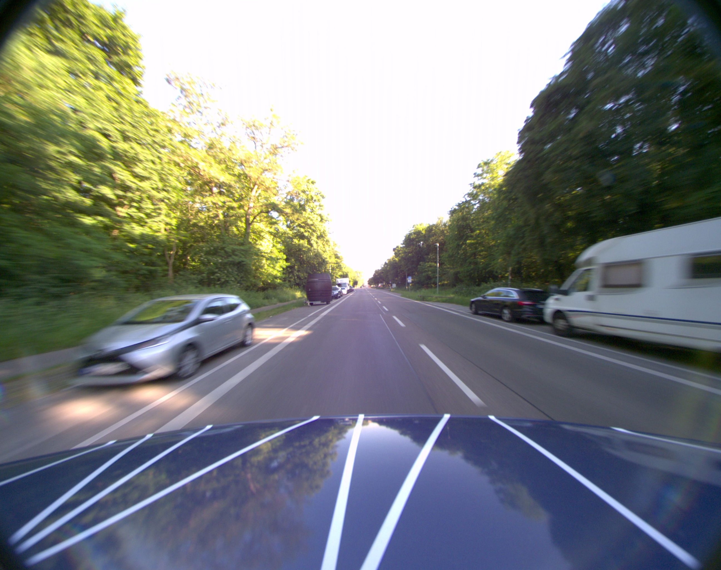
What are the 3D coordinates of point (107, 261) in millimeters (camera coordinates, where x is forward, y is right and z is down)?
(11335, -11396, -1174)

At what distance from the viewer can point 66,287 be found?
8935mm

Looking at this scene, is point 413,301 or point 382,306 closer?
point 382,306

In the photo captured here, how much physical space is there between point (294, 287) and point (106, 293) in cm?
3116

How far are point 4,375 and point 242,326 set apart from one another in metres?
5.04

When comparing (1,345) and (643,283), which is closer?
(643,283)

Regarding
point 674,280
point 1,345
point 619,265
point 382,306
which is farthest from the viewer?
point 382,306

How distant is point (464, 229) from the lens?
118 feet

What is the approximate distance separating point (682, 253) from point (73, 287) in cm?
1683

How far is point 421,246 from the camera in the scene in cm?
6140

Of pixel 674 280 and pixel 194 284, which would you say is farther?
pixel 194 284

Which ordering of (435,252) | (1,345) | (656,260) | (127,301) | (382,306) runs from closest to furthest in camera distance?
(656,260)
(1,345)
(127,301)
(382,306)
(435,252)

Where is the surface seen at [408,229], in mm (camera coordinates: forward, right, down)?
(73110, 13327, -16923)

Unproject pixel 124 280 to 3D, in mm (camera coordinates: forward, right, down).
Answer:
(12309, -11564, -367)

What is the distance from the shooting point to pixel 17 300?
305 inches

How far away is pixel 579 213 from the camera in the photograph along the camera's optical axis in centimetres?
1246

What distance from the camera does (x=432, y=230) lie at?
179 ft

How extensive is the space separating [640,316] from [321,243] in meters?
40.7

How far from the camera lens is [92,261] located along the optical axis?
1032cm

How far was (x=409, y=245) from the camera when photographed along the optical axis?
60.1 meters

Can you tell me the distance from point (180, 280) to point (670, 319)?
2515 centimetres

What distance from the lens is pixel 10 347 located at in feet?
21.0

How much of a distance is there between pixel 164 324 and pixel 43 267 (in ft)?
24.1
